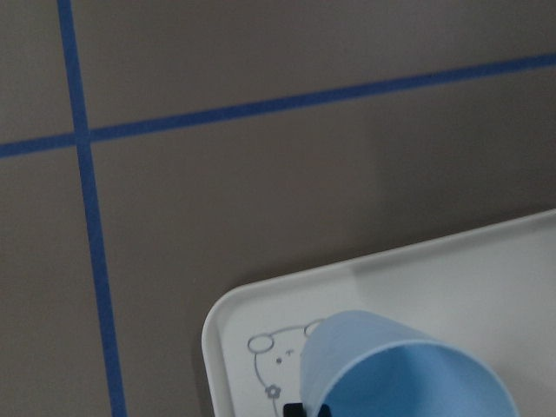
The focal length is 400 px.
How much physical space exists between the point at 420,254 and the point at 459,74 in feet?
0.48

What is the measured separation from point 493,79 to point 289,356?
26.6cm

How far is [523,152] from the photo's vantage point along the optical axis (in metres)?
0.32

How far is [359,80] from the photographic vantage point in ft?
1.03

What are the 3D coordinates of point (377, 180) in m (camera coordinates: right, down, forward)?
(0.075, -0.023, 0.306)

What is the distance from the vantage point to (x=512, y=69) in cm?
32.2

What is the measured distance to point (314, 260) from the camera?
29.6 cm

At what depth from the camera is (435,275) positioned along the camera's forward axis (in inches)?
11.76

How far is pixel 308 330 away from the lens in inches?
11.33

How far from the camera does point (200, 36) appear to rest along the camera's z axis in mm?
309

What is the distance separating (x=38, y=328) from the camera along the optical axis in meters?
0.28

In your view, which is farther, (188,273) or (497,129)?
(497,129)

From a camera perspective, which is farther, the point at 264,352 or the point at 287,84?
the point at 287,84

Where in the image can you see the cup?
[408,373]

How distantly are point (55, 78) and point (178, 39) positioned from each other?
9.6cm

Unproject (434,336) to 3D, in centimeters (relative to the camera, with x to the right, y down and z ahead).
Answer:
(11.3, 9.1, 29.3)

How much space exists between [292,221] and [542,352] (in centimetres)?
20.9
